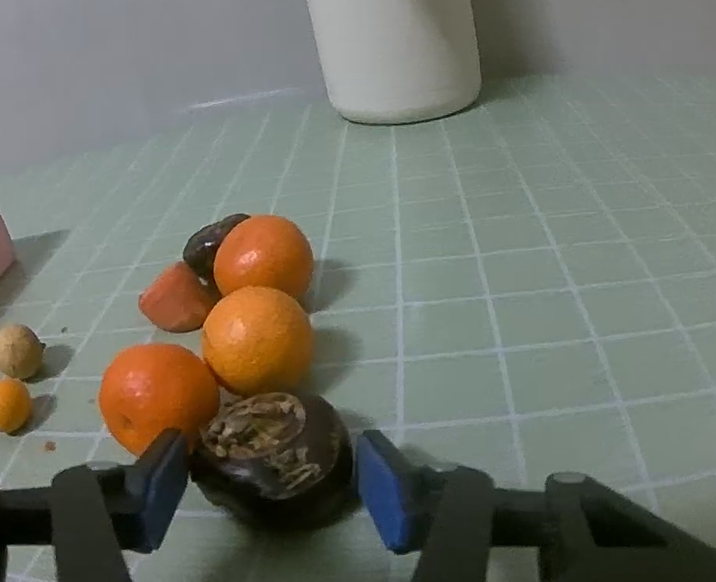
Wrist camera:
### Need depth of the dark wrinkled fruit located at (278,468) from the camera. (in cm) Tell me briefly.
Estimated at 14.7 cm.

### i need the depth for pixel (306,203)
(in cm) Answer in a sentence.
It's about 34.5 cm away.

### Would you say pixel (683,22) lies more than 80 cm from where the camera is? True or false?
False

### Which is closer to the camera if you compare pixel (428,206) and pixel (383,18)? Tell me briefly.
Pixel (428,206), it seems.

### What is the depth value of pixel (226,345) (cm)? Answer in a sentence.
The depth is 18.4 cm.

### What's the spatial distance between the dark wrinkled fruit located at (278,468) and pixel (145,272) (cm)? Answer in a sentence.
It's about 19.2 cm.

